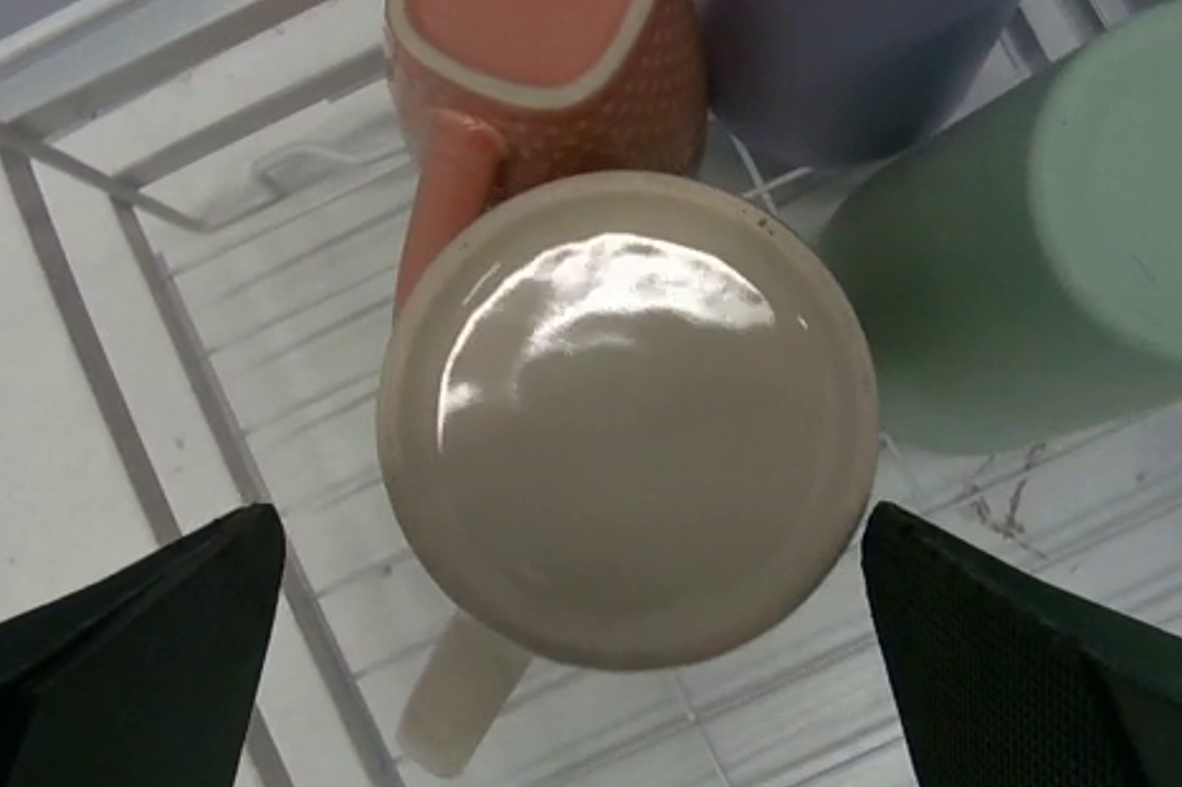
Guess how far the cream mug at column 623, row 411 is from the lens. 0.144 m
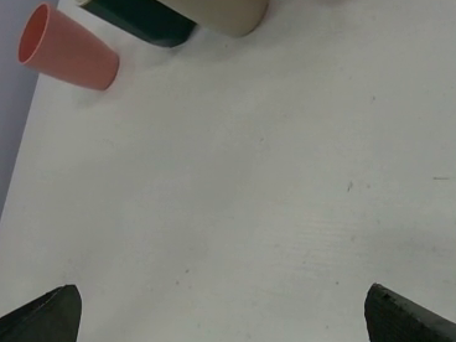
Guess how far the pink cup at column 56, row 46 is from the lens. 0.557 m
